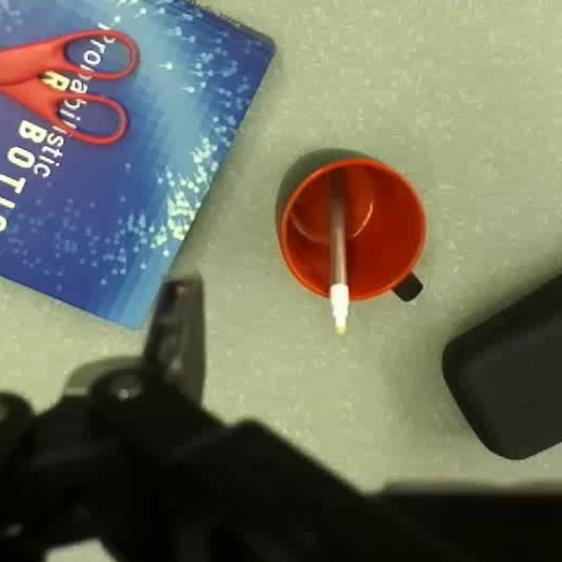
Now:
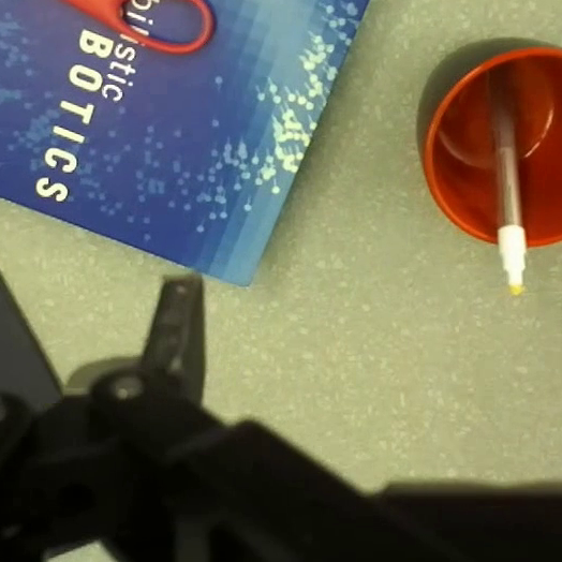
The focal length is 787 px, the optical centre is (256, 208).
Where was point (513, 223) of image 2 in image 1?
[341, 282]
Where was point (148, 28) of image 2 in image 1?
[76, 123]
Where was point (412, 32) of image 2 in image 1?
[274, 139]
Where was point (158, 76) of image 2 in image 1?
[80, 160]
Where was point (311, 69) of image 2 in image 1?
[199, 162]
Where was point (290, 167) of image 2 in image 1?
[178, 236]
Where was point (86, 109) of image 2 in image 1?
[19, 182]
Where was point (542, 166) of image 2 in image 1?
[363, 243]
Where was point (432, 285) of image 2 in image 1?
[283, 334]
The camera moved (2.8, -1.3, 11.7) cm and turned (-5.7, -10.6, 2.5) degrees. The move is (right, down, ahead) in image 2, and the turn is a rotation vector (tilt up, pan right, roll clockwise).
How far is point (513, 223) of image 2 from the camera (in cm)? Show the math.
Same point in image 1: (341, 282)
Lens distortion: small
Corrected for the turn = (341, 282) rotated by (5.7, 10.6, -2.5) degrees = (494, 197)
Parallax in y = 197 − 223 = -26 px
Pixels from centre = 197 − 208 = -11 px
Depth = (focal length × move down − pixels from centre × move ahead) / parallax = (787 × (-1.3) − (-11) × 11.7) / (-26) = (-1023.1 − (-128.7)) / (-26) = -894.4 / (-26) = 34.4 cm
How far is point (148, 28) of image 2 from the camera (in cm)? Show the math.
Same point in image 1: (76, 123)
Lens distortion: small
Corrected for the turn = (76, 123) rotated by (5.7, 10.6, -2.5) degrees = (218, 50)
Parallax in x = 218 − 148 = 70 px
Pixels from centre = 218 − 256 = -38 px
Depth = (focal length × move right − pixels from centre × move ahead) / parallax = (787 × 2.8 − (-38) × 11.7) / 70 = (2203.6 − (-444.6)) / 70 = 2648.2 / 70 = 37.8 cm
